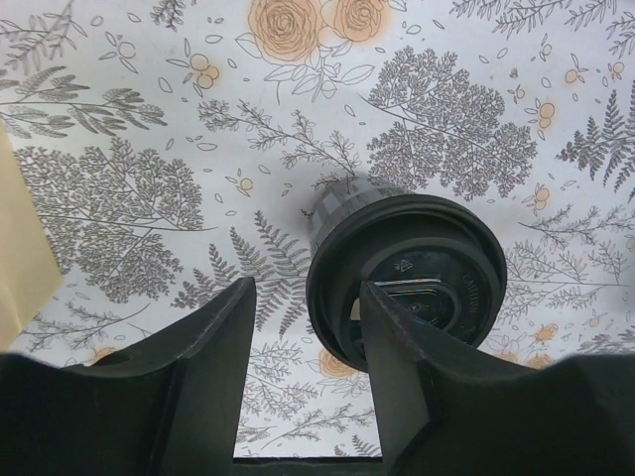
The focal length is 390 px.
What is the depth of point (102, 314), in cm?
26.1
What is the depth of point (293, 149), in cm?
23.8
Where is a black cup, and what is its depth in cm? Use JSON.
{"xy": [422, 247], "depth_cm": 13.7}
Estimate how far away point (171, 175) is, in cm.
23.2
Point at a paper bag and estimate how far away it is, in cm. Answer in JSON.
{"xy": [30, 273], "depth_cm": 21.3}
